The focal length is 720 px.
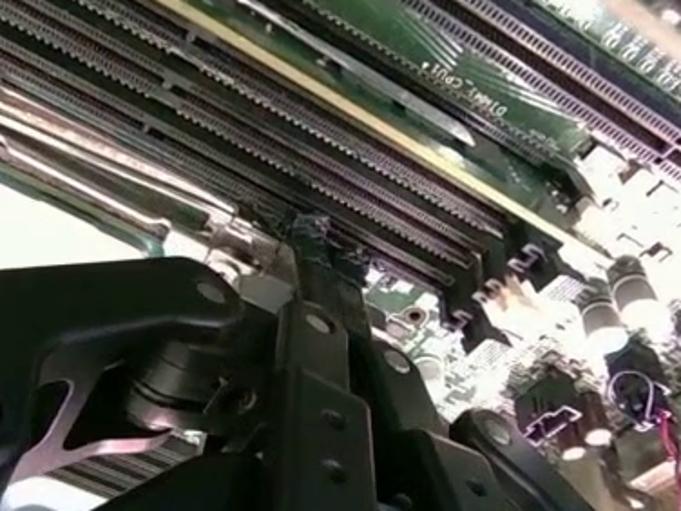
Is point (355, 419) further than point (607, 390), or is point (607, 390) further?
point (607, 390)

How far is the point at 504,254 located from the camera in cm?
14.5

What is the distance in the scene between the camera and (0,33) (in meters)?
0.125

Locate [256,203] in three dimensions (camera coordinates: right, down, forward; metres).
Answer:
(-0.017, -0.010, 0.149)

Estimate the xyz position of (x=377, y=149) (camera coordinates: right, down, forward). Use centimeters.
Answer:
(0.7, -1.9, 13.8)

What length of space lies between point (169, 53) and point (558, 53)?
2.54 inches

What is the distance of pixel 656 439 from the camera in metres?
0.179

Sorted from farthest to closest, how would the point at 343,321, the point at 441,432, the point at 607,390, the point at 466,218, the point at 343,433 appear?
the point at 607,390 > the point at 466,218 > the point at 343,321 > the point at 441,432 > the point at 343,433

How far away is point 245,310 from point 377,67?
0.049 meters

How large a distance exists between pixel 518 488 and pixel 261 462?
0.044 metres

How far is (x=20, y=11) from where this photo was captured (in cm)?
12.3

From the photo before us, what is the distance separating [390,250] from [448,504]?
0.073 meters

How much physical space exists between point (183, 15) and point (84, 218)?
48mm

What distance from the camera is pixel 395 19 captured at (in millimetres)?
127

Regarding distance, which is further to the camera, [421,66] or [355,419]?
[421,66]

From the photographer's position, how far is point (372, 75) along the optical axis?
0.127 m

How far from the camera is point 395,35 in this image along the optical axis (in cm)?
12.8

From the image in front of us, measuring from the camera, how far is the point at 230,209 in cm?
15.0

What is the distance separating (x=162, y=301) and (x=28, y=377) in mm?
29

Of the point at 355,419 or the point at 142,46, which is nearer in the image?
the point at 355,419

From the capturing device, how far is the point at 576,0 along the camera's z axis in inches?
4.89

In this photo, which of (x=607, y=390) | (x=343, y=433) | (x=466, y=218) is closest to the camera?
(x=343, y=433)

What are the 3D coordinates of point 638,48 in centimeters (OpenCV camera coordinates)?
(4.9, -3.4, 12.9)
